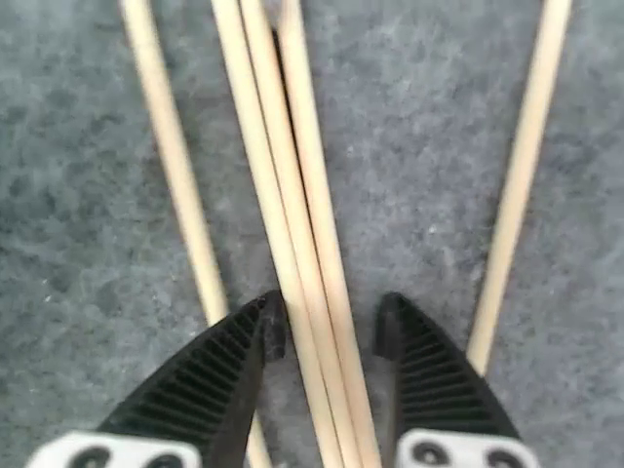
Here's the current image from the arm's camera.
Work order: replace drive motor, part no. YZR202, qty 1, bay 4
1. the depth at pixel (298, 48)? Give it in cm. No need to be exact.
10 centimeters
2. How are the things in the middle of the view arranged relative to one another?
Three pale sticks lie side by side, right next to each other.
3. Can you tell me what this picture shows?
Several thin, pale wooden sticks lie on a mottled grey surface, with the two dark fingers of a gripper reaching in from the bottom edge.
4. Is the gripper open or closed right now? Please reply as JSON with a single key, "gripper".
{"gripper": "open"}
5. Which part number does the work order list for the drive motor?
YZR202
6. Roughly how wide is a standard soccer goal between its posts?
About 7.32 metres (8 yards)
